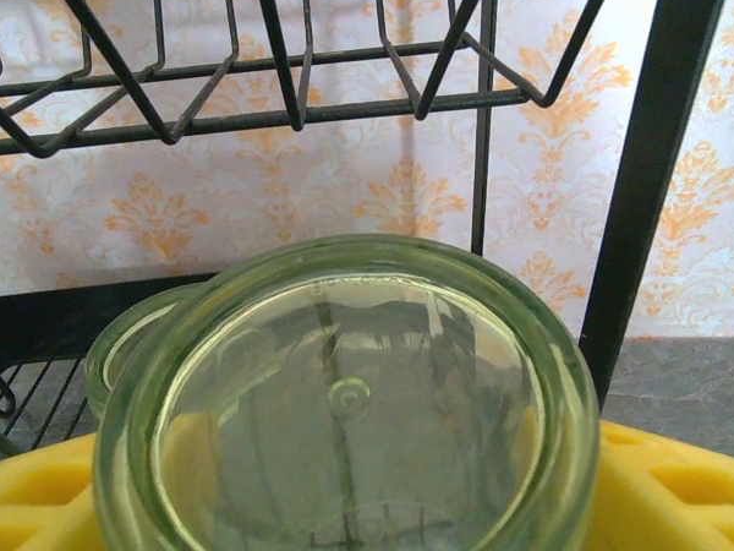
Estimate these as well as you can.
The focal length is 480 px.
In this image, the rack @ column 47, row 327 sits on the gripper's left.
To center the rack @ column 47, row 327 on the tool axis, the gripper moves 187 mm to the left and 84 mm down.
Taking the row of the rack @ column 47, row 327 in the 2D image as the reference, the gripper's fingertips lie below it.
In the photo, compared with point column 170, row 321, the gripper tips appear lower.
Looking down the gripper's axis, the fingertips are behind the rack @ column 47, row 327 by 156 mm.
